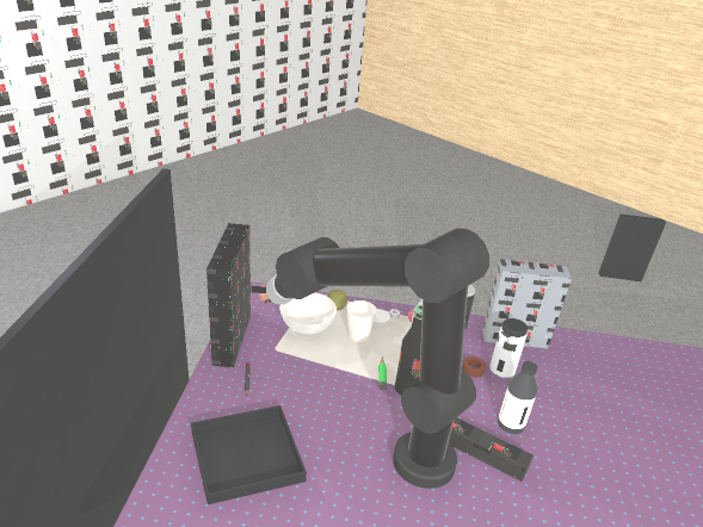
From where the picture was taken, the box @ (229, 293) is about 1.35 meters away.
From where the picture was taken, the bowl @ (309, 314) is about 1.66 meters away.
From where the picture was taken, the cup @ (361, 324) is about 1.55 meters away.
From where the picture was taken, the bottle @ (409, 354) is about 1.37 meters away.
From where the picture was taken, point (131, 284) is about 1.49 meters away.
From where the picture was taken, point (245, 431) is about 1.30 meters away.
Along the camera's viewing axis, point (535, 345) is 1.63 meters out.
Between point (446, 249) and point (501, 373), the more distant from the lens is point (501, 373).
